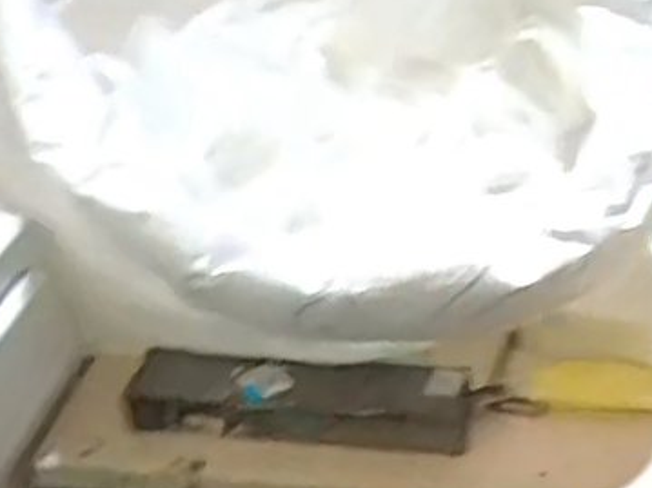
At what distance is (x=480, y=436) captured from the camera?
1.974ft

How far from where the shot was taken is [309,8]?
0.67 meters

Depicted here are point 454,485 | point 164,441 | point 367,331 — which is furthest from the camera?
point 164,441

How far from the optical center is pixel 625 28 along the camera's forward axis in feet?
2.02

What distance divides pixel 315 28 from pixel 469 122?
117mm

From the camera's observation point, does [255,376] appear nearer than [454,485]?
No

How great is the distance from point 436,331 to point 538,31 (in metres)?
0.22

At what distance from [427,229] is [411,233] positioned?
0.01 metres

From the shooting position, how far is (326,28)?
67.2 cm

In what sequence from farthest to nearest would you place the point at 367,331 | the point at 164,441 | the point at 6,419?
the point at 6,419 → the point at 164,441 → the point at 367,331

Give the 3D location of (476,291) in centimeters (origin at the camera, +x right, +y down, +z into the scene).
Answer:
(7.0, 2.2, 48.8)

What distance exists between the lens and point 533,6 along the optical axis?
0.63 meters

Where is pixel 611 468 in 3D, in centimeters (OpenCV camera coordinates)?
(15.6, 12.4, 56.9)

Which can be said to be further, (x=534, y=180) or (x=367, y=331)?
(x=534, y=180)

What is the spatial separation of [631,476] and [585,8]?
10.51 inches

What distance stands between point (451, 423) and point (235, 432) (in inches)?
5.04

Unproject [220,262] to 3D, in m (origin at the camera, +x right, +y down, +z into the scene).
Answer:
(-0.048, 0.008, 0.488)

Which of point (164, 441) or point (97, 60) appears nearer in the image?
point (97, 60)

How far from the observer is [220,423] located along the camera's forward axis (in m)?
0.62

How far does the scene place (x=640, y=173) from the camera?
524 millimetres

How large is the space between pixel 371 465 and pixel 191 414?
10.9 cm

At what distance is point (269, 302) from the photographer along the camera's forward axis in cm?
49.0

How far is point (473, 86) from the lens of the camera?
0.65m
